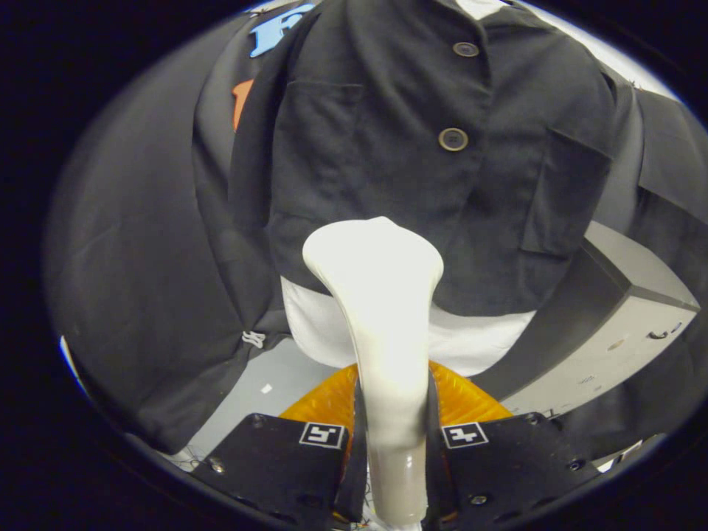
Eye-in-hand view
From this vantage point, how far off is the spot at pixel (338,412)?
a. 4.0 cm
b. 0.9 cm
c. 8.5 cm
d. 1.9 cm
c.

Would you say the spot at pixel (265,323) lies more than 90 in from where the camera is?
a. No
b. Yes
a.

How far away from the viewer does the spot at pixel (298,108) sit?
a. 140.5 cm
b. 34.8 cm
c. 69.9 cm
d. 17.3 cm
d.

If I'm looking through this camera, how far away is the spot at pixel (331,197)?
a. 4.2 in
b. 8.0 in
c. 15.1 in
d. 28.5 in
b.

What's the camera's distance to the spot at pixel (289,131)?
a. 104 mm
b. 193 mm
b.

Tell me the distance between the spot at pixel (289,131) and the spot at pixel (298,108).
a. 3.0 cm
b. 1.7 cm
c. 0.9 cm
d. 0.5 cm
a.

